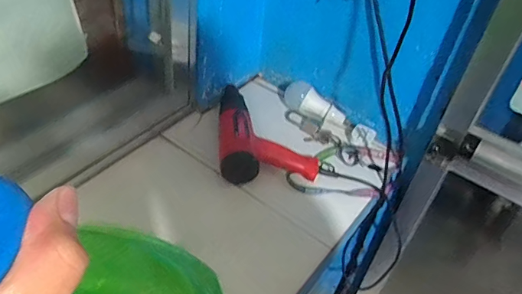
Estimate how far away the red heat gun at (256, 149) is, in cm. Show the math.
Edge pixels: (220, 98), (314, 180)
True span ≈ 25.5 cm
Span in the image = √((314 - 220)² + (180 - 98)²) = 125 px
Focal length ≈ 440 px
Distance = focal length · true span / span in the image = 440 · 25.5 / 125 = 89.8 cm
